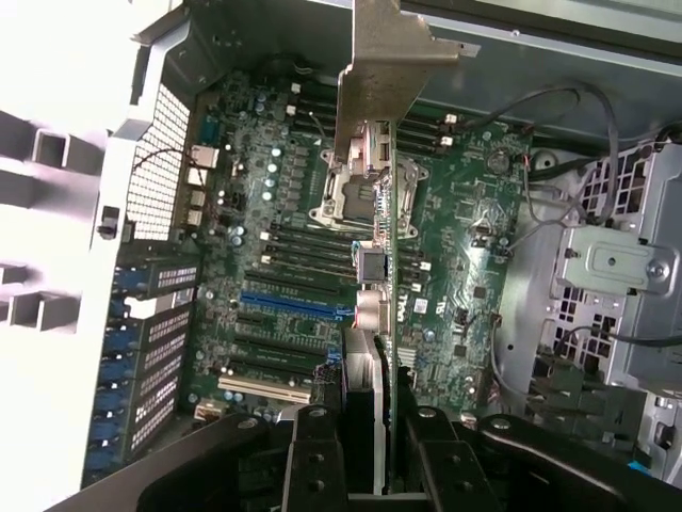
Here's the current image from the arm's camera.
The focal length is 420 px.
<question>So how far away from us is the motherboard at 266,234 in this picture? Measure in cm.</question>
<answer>The camera is 37.3 cm from the motherboard at 266,234.</answer>
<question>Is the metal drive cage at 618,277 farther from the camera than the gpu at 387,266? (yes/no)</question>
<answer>yes</answer>
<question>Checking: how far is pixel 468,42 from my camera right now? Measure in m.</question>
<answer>0.266 m from the camera.</answer>
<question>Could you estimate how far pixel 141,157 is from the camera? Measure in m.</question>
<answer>Depth: 0.281 m.</answer>
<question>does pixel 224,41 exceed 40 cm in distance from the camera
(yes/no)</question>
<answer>no</answer>
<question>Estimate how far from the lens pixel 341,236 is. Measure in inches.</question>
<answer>Around 15.4 in.</answer>
